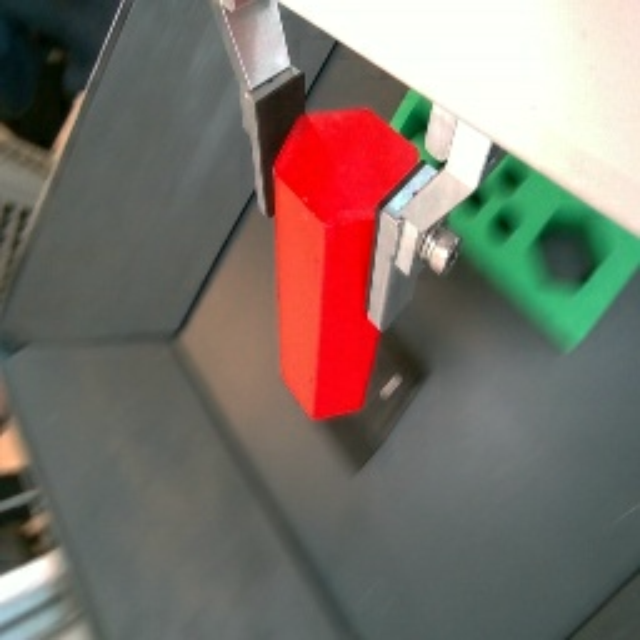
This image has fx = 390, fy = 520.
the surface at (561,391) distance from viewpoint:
360 mm
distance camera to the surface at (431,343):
415 mm
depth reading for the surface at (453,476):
398 mm
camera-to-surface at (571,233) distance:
362 mm
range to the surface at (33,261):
516 mm
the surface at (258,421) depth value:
506 mm
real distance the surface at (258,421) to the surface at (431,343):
231 mm
